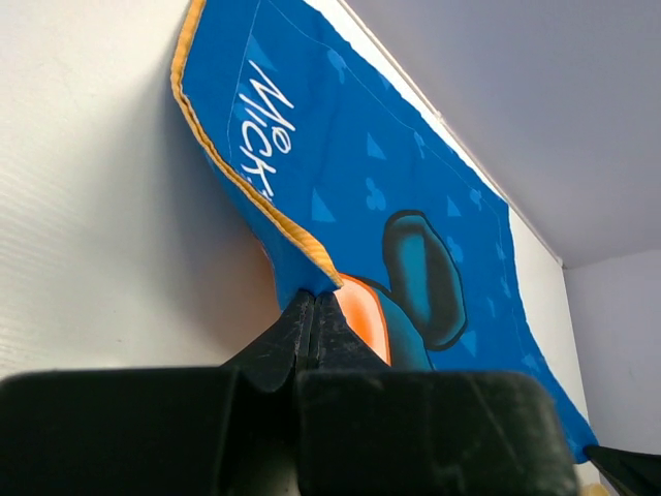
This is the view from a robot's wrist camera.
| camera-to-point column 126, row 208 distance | 22.0 cm |
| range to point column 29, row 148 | 19.4 cm |
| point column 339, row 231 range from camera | 34.1 cm |
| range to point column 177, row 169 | 24.9 cm |
